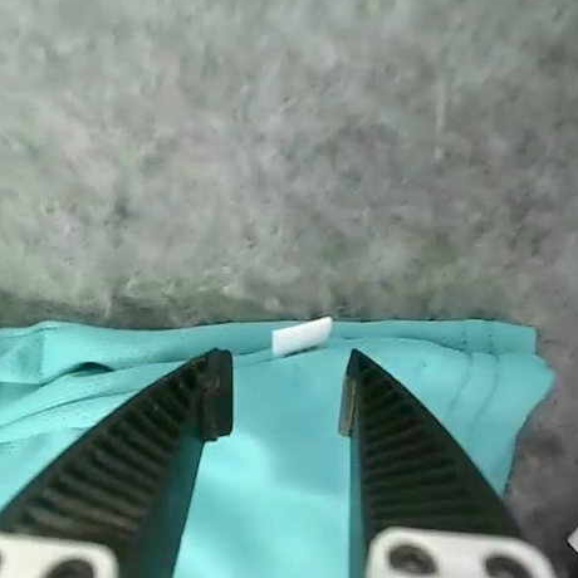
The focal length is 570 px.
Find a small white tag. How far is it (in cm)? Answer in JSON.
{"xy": [302, 337], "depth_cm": 15.1}
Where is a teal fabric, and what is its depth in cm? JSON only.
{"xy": [447, 377], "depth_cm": 14.8}
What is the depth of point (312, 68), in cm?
12.7
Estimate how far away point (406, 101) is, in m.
0.130
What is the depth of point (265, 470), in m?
0.165
